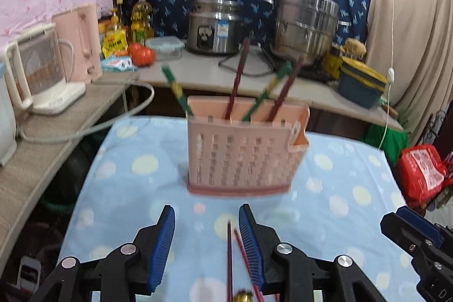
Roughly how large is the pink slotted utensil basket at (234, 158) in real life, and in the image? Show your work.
Actual span ≈ 15.7 cm
Edges: (247, 196), (248, 98)
Span in the image = √((248 − 247)² + (196 − 98)²) = 98 px
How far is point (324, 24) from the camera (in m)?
0.57
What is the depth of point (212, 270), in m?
0.24
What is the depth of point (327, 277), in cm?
6.1
